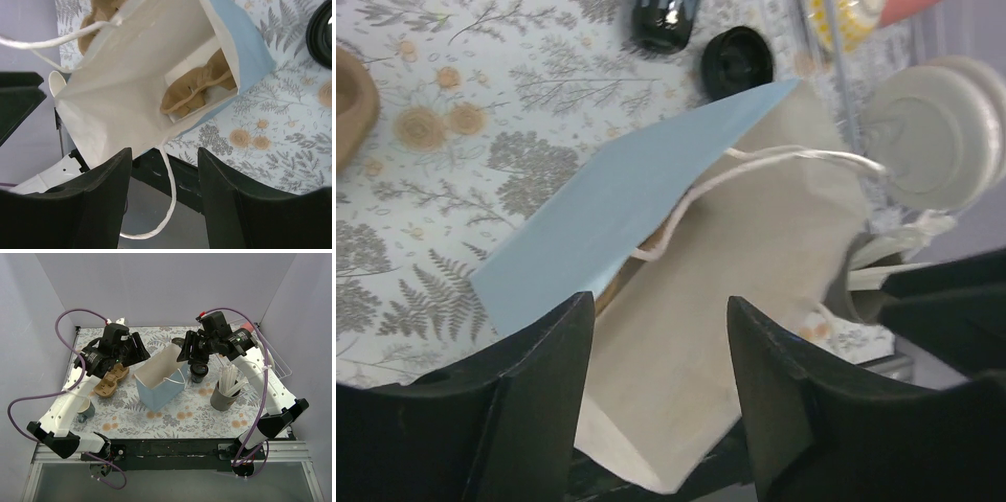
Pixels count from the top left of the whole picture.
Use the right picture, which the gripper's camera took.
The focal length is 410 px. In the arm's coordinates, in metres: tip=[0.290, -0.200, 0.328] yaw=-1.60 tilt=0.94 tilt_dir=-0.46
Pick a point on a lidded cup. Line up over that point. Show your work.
Lidded cup: pixel (737, 59)
Going straight down, the gripper lands at: (510, 257)
Offset right in the image: about 0.253 m
Offset up in the image: about 0.232 m
Image right, in the arm's axes = (cos(yaw), sin(yaw)) = (cos(-1.60), sin(-1.60)) = (-0.029, -1.000)
Image up, in the arm's axes = (-sin(yaw), cos(yaw)) = (1.000, -0.029)
Move = offset right * image right + offset up * image up = 0.253 * (-0.029, -1.000) + 0.232 * (1.000, -0.029) = (0.225, -0.260) m
Goal = tip + move = (0.290, -0.200) + (0.225, -0.260) = (0.515, -0.460) m
Length of the move = sqrt(0.225^2 + (-0.260)^2) = 0.344 m
Lined up already (within 0.02 m)? 0.344 >= 0.02, so no
